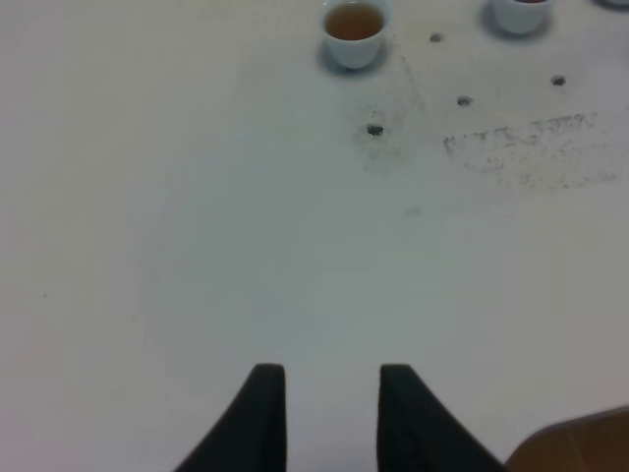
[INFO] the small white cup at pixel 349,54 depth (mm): 422
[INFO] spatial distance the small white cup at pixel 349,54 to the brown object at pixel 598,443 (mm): 287
